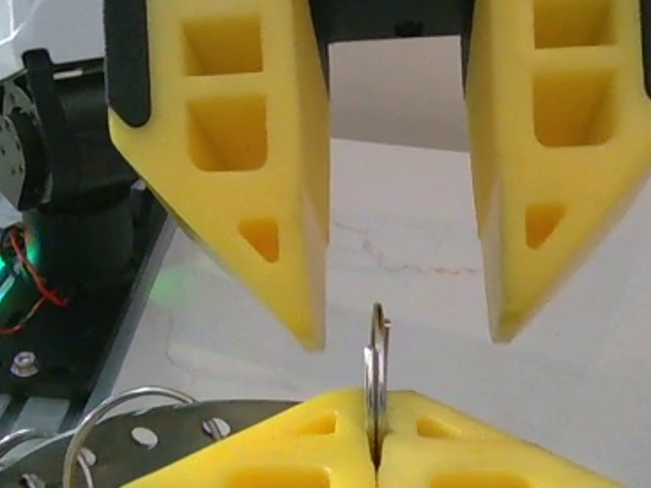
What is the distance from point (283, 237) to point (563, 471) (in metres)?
0.043

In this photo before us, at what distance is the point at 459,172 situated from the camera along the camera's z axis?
0.633 m

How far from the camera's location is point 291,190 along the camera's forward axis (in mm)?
91

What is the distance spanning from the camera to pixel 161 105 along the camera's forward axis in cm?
9.3

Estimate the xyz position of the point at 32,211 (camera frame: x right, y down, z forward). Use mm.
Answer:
(-162, -19, 394)

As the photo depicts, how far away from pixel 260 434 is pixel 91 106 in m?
0.310

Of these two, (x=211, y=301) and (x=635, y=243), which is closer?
(x=211, y=301)

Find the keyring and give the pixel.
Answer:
(377, 347)

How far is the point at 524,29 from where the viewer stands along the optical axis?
88 mm

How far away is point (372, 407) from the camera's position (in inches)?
3.40

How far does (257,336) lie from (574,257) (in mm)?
349

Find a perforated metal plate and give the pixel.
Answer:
(151, 437)

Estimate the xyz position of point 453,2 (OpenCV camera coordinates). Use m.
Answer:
(0.026, -0.050, 0.138)

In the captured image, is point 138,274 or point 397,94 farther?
point 397,94

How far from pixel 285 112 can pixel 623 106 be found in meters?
0.044

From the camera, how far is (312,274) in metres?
0.097

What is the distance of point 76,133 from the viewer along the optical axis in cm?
35.3

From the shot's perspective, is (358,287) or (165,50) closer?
(165,50)

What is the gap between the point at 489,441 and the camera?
0.255ft
